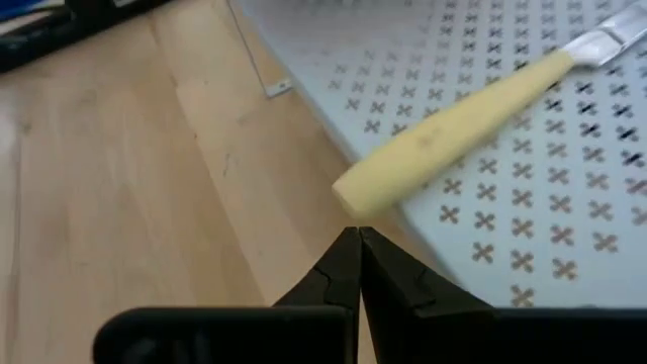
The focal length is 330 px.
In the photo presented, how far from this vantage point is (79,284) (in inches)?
10.68

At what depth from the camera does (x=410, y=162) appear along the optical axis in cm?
11.4

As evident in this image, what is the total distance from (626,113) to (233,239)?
25.4 cm

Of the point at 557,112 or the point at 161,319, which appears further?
the point at 557,112

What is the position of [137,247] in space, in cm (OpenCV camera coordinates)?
(-16.4, 5.6, 28.2)

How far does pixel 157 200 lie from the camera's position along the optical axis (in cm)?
30.5

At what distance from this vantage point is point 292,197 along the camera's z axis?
11.19 inches

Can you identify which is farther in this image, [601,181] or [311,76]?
[311,76]

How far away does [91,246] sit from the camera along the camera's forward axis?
0.950 feet

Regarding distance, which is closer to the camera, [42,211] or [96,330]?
[96,330]

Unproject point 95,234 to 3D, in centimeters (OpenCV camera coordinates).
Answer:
(-21.2, 4.7, 29.6)

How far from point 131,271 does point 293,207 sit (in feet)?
0.477

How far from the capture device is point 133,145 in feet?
1.144

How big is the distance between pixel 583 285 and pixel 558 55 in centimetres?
9.5

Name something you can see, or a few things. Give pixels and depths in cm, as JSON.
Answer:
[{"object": "pale-yellow knife", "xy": [460, 124], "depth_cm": 11.9}]

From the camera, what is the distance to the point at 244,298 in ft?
0.801

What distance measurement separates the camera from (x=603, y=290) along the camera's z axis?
0.091m

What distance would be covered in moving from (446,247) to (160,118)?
35.6cm
